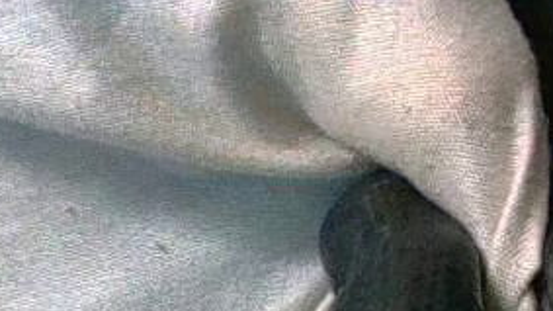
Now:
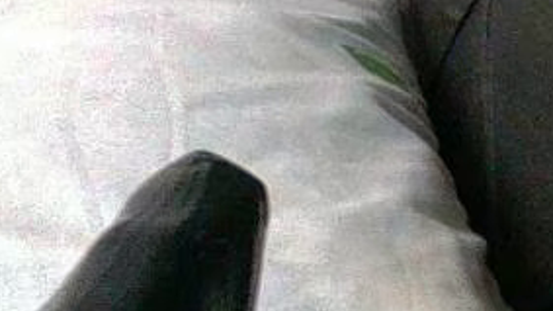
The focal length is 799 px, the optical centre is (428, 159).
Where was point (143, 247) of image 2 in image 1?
on the gripper
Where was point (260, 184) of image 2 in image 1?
on the gripper
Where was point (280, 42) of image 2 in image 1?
out of view
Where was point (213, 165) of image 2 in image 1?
on the gripper
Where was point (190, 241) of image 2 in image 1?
on the gripper
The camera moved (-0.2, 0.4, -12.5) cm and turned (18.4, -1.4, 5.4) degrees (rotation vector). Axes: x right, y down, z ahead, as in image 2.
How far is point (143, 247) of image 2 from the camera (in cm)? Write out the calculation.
In image 1: it moves with the camera, so can't triangulate
Estimated depth ~ 7.4 cm
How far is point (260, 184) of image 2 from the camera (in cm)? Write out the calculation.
In image 1: it moves with the camera, so can't triangulate
Estimated depth ~ 10.1 cm
